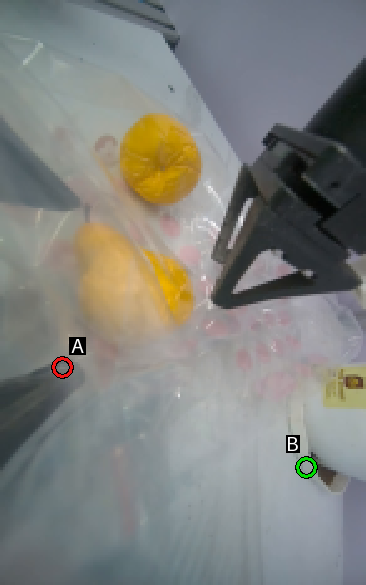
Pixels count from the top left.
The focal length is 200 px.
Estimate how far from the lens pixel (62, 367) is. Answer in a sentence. The distance from the camera to pixel (62, 367) is 13.5 cm.
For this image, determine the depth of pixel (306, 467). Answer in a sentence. In this image, the depth of pixel (306, 467) is roughly 26.1 cm.
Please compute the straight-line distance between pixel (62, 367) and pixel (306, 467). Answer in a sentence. The direct distance between pixel (62, 367) and pixel (306, 467) works out to 30.7 cm.
